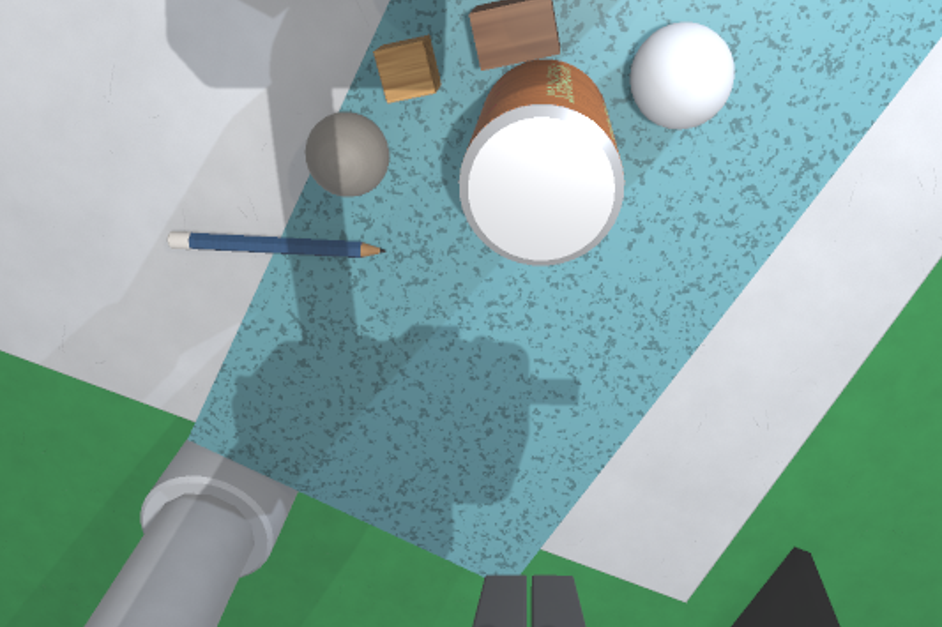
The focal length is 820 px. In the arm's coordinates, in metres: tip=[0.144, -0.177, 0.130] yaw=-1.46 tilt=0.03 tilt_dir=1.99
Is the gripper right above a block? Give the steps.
Block: at (515, 30)
Spot straight below the gripper: (542, 251)
Gap right in the picture: about -0.015 m
Gap up in the picture: about 0.076 m
Picture right, in the arm's axes = (cos(yaw), sin(yaw)) = (cos(-1.46), sin(-1.46)) = (0.111, -0.994)
Picture up, in the arm's axes = (-sin(yaw), cos(yaw)) = (0.994, 0.111)
Move = gap right * picture right + gap up * picture up = -0.015 * (0.111, -0.994) + 0.076 * (0.994, 0.111) = (0.074, 0.023) m
Target = tip + move = (0.144, -0.177) + (0.074, 0.023) = (0.218, -0.154) m
Length of the move = sqrt(0.074^2 + 0.023^2) = 0.077 m
Lined up (within 0.02 m)? 0.077 >= 0.02, so no
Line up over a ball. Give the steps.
Ball: at (683, 75)
Spot straight below the gripper: (542, 251)
Gap right in the picture: about 0.062 m
Gap up in the picture: about 0.058 m
Picture right, in the arm's axes = (cos(yaw), sin(yaw)) = (cos(-1.46), sin(-1.46)) = (0.111, -0.994)
Picture up, in the arm's axes = (-sin(yaw), cos(yaw)) = (0.994, 0.111)
Move = gap right * picture right + gap up * picture up = 0.062 * (0.111, -0.994) + 0.058 * (0.994, 0.111) = (0.065, -0.055) m
Target = tip + move = (0.144, -0.177) + (0.065, -0.055) = (0.209, -0.232) m
Length of the move = sqrt(0.065^2 + (-0.055)^2) = 0.085 m
Lined up to begin with (within 0.02 m)? 0.085 >= 0.02, so no
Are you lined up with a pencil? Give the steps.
Pencil: at (271, 244)
Spot straight below the gripper: (542, 251)
Gap right in the picture: about -0.153 m
Gap up in the picture: about -0.040 m
Picture right, in the arm's axes = (cos(yaw), sin(yaw)) = (cos(-1.46), sin(-1.46)) = (0.111, -0.994)
Picture up, in the arm's axes = (-sin(yaw), cos(yaw)) = (0.994, 0.111)
Move = gap right * picture right + gap up * picture up = -0.153 * (0.111, -0.994) + (-0.040) * (0.994, 0.111) = (-0.057, 0.148) m
Target = tip + move = (0.144, -0.177) + (-0.057, 0.148) = (0.087, -0.029) m
Length of the move = sqrt((-0.057)^2 + 0.148^2) = 0.159 m
Lined up (within 0.02 m)? 0.159 >= 0.02, so no
